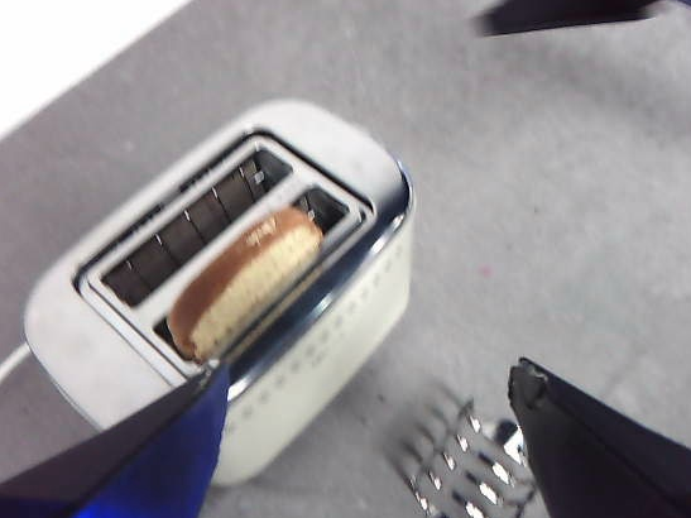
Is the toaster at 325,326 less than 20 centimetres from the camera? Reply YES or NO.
NO
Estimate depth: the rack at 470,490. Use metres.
Approx. 0.456 metres
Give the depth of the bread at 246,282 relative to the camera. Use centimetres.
Approx. 33.2 centimetres
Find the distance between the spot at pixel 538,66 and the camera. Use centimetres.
Approx. 67.4 centimetres
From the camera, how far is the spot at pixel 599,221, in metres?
Approx. 0.567 metres
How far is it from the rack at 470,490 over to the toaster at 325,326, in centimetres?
Approx. 20.4 centimetres
